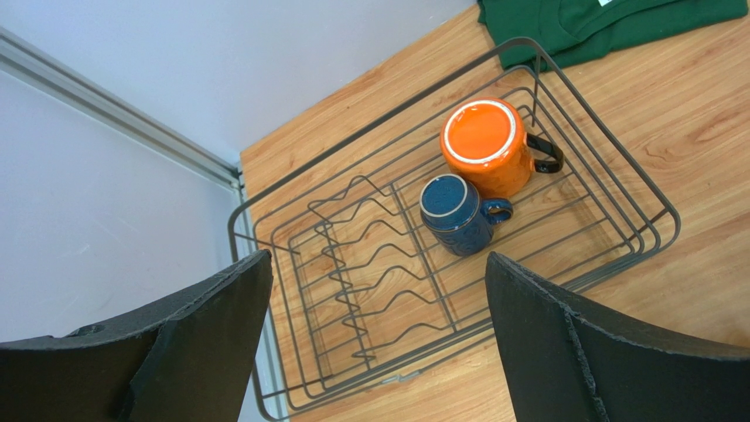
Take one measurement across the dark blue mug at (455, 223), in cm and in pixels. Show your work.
True size: about 7.0 cm
Edges: (445, 246), (474, 187)
Size in pixels = sqrt((474 - 445)^2 + (246 - 187)^2) = 66 px
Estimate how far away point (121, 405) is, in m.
0.064
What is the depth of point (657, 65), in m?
0.434
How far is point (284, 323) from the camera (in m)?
0.524
